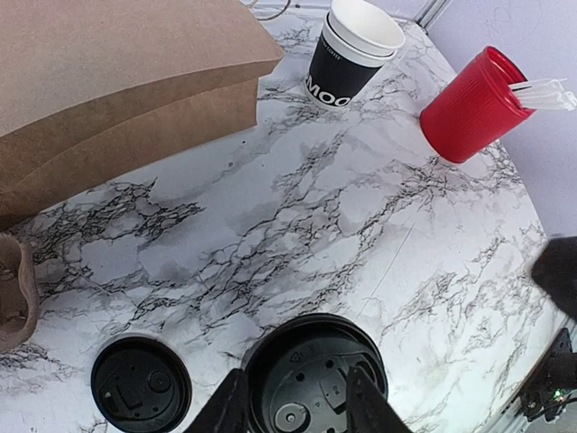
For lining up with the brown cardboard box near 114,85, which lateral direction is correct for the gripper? left
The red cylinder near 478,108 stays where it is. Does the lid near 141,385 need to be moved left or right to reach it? right
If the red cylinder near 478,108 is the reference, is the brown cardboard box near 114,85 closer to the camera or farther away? closer
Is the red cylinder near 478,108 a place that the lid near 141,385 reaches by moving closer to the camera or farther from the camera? farther
